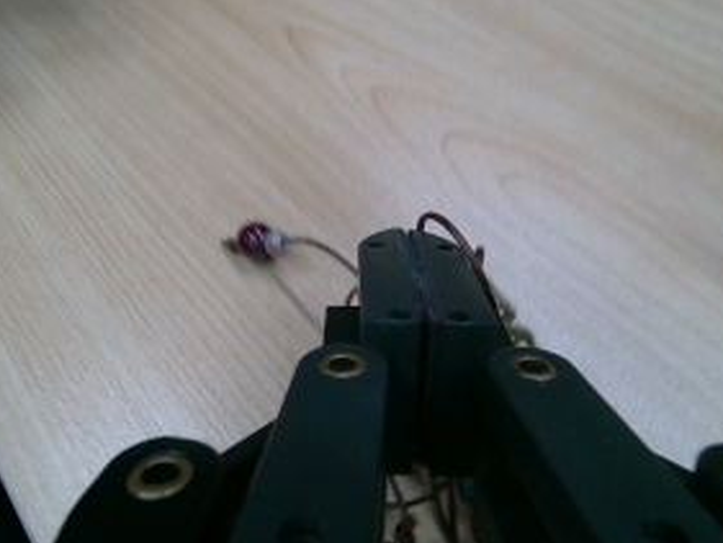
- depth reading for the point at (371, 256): 9 cm
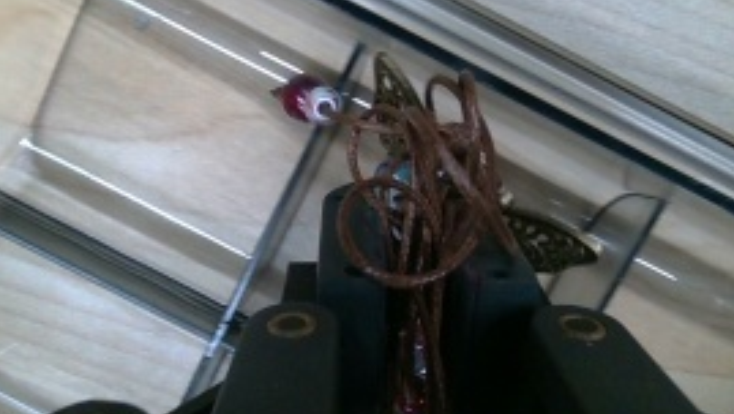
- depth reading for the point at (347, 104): 12 cm
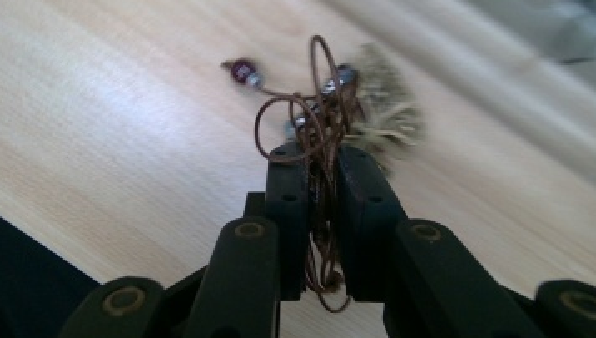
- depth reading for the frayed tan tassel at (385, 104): 14 cm
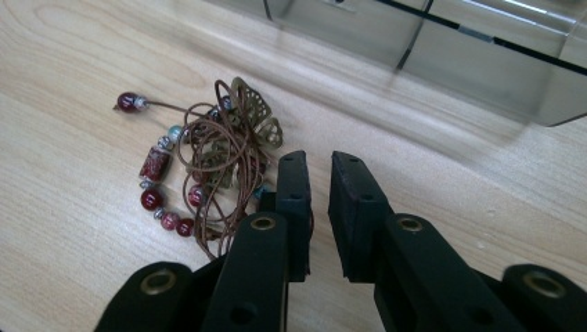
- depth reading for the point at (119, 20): 15 cm
